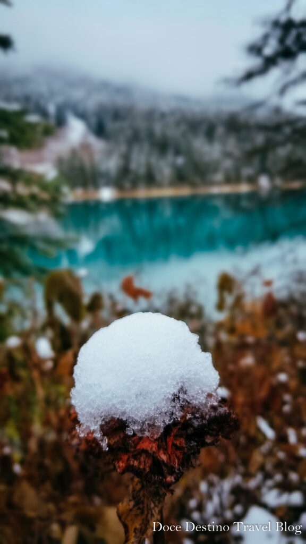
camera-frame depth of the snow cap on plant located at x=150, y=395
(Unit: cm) Around 18.2 centimetres
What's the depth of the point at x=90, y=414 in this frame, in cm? Around 18.5 centimetres
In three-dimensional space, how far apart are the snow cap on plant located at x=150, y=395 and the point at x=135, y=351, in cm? Around 1.7 centimetres
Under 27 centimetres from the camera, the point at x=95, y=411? Yes
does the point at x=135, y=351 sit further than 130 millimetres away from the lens Yes
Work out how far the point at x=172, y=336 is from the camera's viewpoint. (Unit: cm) Around 19.4 centimetres
